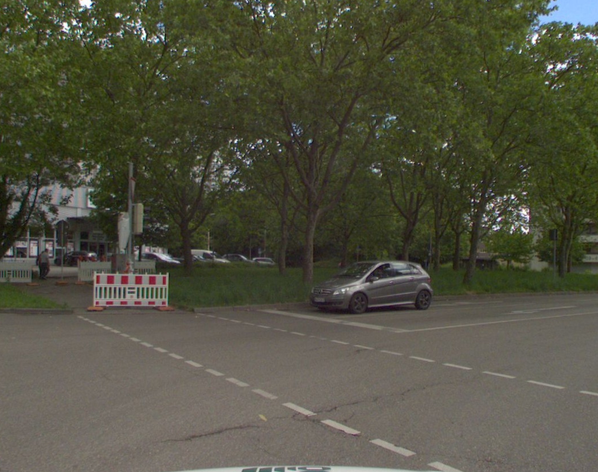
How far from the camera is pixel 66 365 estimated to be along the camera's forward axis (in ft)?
25.0

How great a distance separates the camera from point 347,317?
48.9 ft

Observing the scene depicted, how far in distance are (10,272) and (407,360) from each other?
22350 mm

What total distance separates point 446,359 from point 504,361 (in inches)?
36.0

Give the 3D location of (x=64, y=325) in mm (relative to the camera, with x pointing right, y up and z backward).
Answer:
(-5312, -2005, -12289)

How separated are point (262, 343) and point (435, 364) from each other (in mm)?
3243

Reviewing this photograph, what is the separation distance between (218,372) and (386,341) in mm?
4258

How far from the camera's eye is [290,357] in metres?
8.62

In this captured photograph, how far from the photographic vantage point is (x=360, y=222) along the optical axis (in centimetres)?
5327

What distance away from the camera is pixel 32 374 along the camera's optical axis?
7094 millimetres

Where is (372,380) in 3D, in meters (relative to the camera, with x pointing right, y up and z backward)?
(0.95, -1.85, -7.21)

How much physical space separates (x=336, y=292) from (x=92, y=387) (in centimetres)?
1062

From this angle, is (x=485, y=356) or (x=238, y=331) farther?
(x=238, y=331)

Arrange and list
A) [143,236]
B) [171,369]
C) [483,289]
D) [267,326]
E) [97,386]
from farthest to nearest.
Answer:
1. [143,236]
2. [483,289]
3. [267,326]
4. [171,369]
5. [97,386]

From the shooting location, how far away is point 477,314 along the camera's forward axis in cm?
1615

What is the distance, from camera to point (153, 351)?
892 cm

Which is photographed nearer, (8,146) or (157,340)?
(157,340)

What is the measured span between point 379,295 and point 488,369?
8958mm

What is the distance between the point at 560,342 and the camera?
421 inches

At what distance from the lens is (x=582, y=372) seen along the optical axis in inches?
312

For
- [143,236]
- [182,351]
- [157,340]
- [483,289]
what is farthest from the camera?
[143,236]

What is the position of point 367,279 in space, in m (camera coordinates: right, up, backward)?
(2.00, -1.28, -16.67)

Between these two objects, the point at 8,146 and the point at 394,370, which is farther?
the point at 8,146
